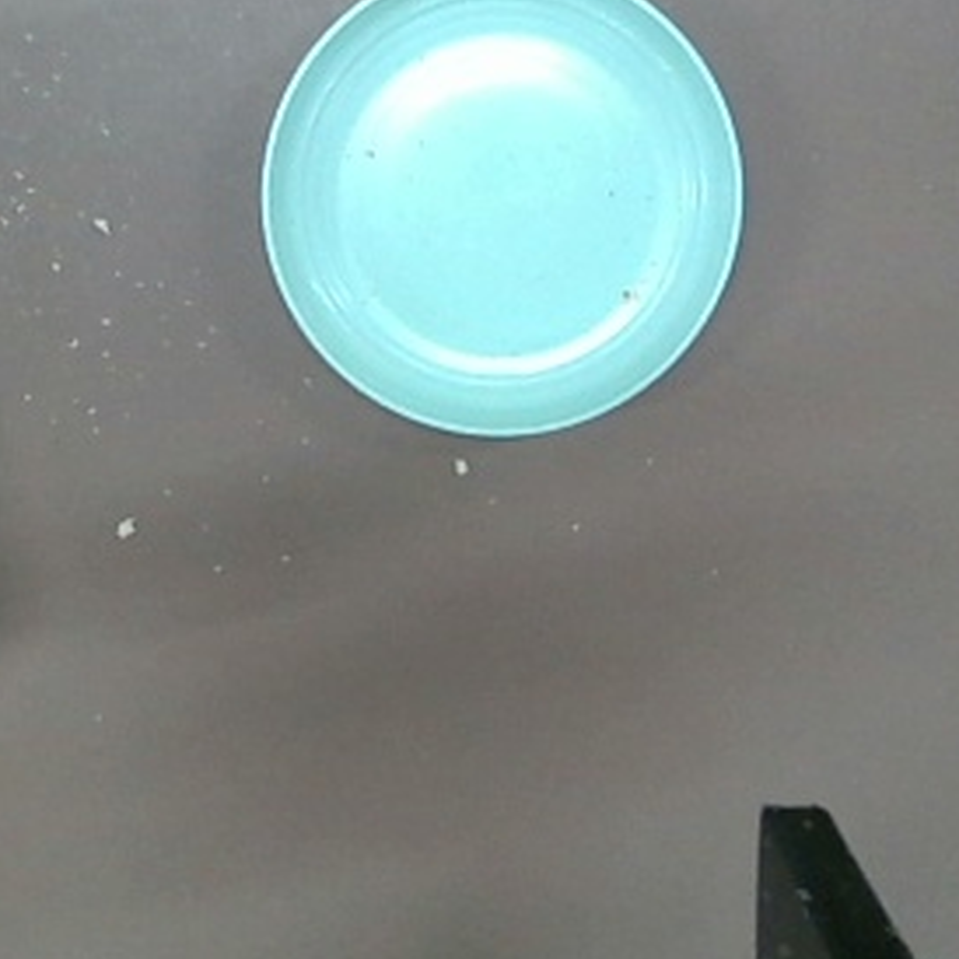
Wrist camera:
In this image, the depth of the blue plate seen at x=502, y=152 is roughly 0.57 meters.
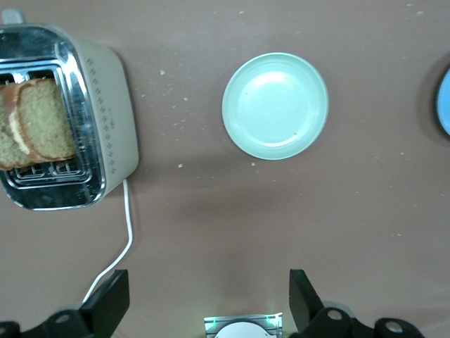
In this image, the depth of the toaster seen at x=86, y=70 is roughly 0.36 meters.
